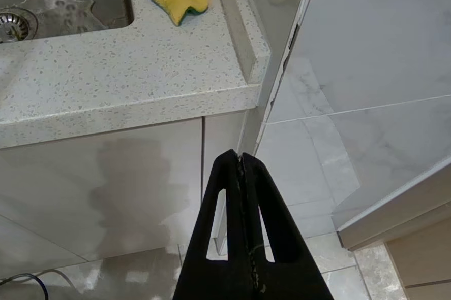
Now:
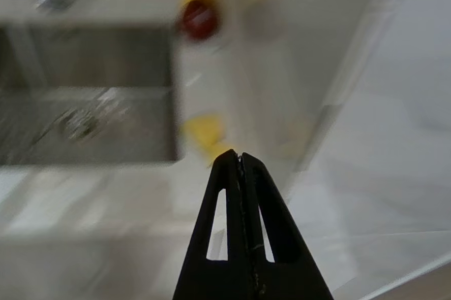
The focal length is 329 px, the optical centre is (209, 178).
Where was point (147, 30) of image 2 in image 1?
out of view
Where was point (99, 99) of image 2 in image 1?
out of view
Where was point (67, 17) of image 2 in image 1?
out of view
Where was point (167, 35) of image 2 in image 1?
out of view
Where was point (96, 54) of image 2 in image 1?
out of view
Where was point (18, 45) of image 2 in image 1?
out of view
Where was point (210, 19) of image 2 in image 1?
out of view
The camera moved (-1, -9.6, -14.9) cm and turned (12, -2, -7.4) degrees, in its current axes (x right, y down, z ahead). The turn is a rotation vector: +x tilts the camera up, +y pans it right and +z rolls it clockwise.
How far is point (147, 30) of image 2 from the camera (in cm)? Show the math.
Match in image 1: out of view, so can't triangulate
Depth by eye ≈ 76.1 cm
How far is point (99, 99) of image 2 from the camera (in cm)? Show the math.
Match in image 1: out of view, so can't triangulate
Depth by eye ≈ 89.3 cm
